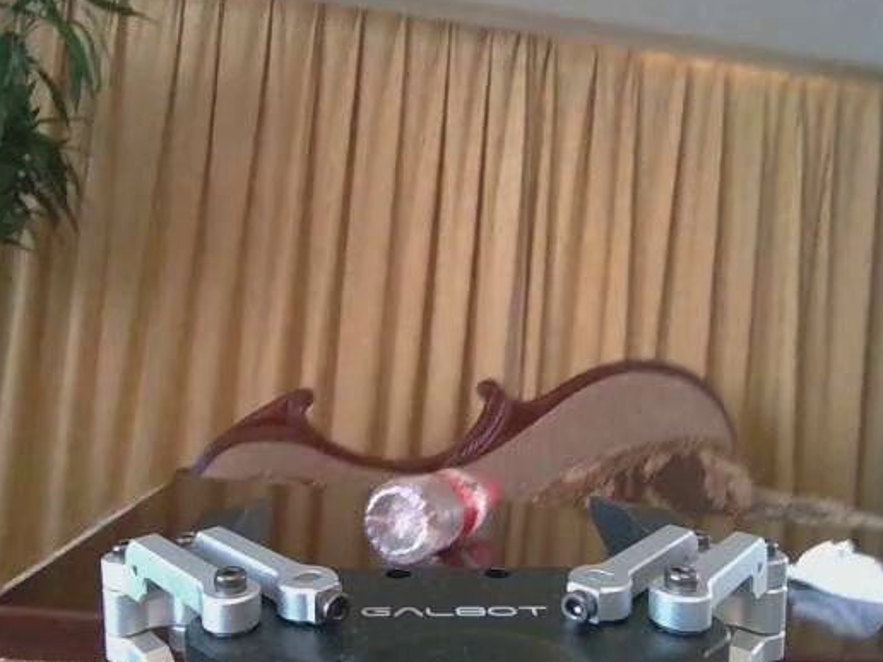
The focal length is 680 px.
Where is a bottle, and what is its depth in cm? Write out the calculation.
Location: (428, 512)
Edge pixels: (425, 474), (437, 555)
Apparent span = sqrt((437 - 425)^2 + (555 - 474)^2) = 82 px
Actual span ≈ 6.2 cm
Depth = focal length * actual span / apparent span = 680 * 6.2 / 82 = 51.4 cm
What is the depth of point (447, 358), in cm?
253.1
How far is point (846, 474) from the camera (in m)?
2.732
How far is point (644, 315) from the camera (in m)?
2.686
